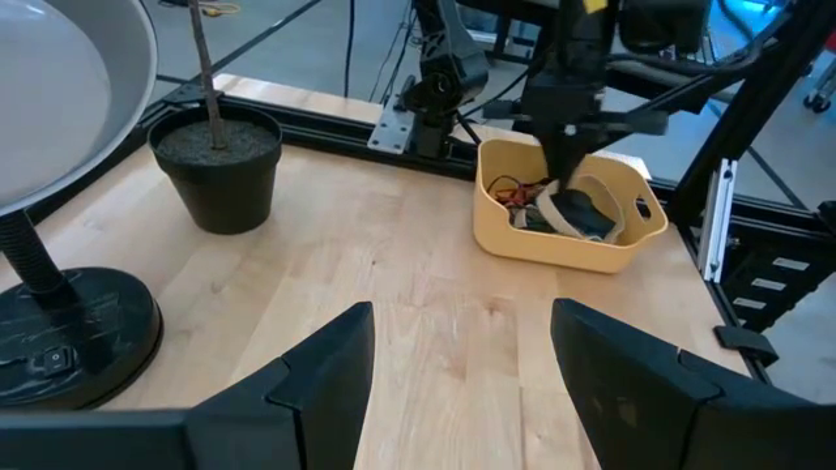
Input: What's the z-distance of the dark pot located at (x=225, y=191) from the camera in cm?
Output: 40
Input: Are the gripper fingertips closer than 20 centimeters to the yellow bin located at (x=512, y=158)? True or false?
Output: False.
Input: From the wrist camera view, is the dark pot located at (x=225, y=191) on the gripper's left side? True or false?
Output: True.
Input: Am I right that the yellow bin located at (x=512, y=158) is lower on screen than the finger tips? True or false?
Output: False.
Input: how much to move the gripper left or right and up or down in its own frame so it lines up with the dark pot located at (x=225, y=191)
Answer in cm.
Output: 20 left / 4 down
